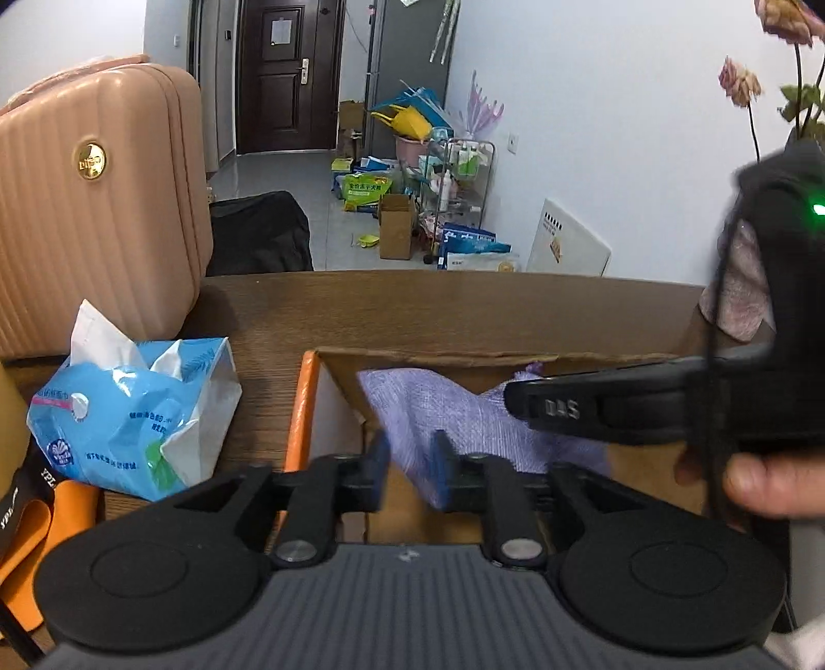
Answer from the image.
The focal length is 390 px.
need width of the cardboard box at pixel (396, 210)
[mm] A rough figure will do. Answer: 166 mm
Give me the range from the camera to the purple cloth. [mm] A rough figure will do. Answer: 165 mm
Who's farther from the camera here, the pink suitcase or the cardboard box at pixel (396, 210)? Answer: the cardboard box
